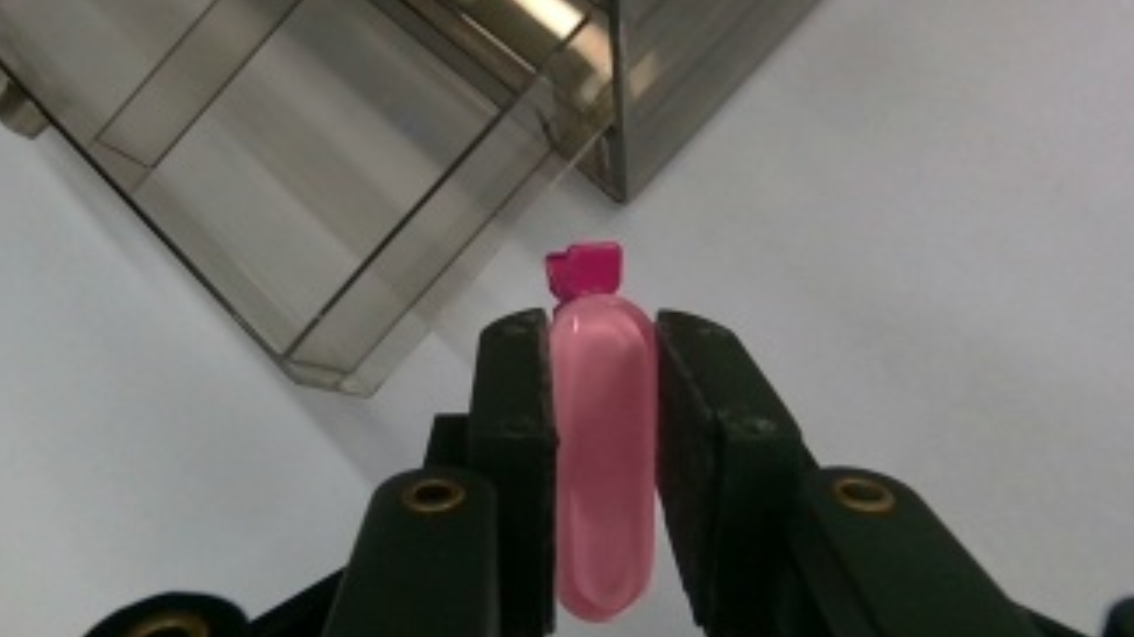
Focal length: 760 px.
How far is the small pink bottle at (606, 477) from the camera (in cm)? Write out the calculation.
Actual size ~ 5.0 cm
Endpoints: (599, 242), (611, 617)
Apparent size = sqrt((611 - 599)**2 + (617 - 242)**2) = 375 px
Distance from the camera = focal length * actual size / apparent size = 760 * 5.0 / 375 = 10.1 cm
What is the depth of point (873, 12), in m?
0.19
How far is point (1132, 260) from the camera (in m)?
0.17
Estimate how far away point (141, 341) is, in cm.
20.3
